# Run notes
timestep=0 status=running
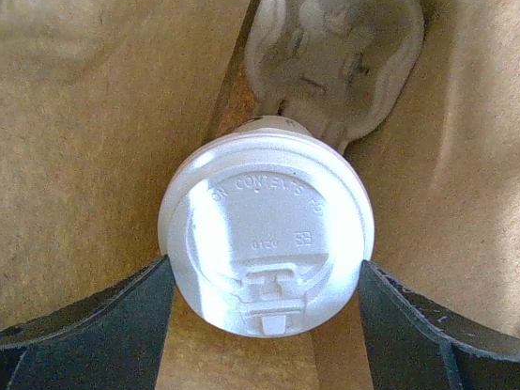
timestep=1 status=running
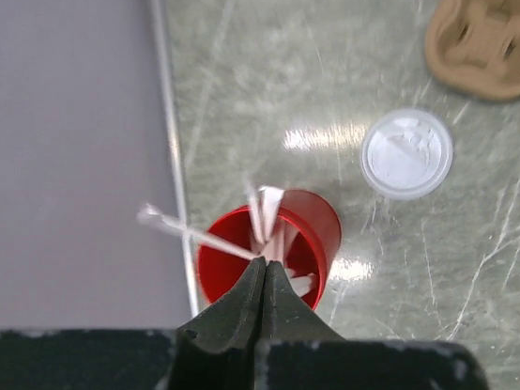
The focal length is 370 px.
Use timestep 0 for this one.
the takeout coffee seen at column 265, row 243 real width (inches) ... 3.1
